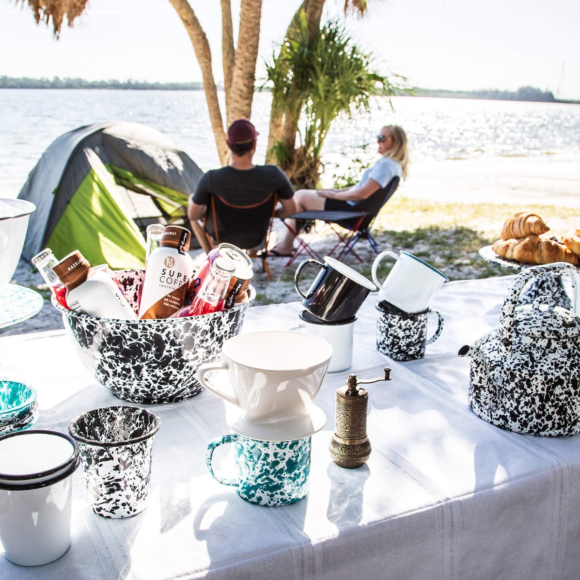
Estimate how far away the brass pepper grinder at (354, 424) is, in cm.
81.8
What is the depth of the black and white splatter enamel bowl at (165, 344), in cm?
93.5
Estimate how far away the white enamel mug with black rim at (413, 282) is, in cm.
115.5
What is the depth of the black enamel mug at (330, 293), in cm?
108.4
